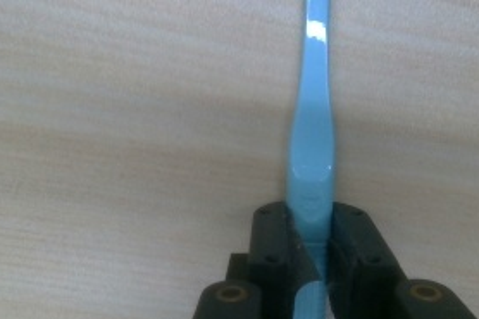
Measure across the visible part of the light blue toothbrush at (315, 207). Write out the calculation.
True size: about 1.0 cm
Edges: (289, 206), (331, 208)
Apparent size = sqrt((331 - 289)^2 + (208 - 206)^2) = 42 px
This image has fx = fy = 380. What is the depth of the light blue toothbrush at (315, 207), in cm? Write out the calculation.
Depth = focal length * true size / apparent size = 380 * 1.0 / 42 = 9.0 cm
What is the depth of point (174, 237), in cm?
11.9
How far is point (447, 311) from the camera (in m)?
0.064
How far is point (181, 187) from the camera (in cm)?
11.4
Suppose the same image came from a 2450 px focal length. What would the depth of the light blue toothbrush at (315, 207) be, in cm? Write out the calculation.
Depth = focal length * true size / apparent size = 2450 * 1.0 / 42 = 58.3 cm
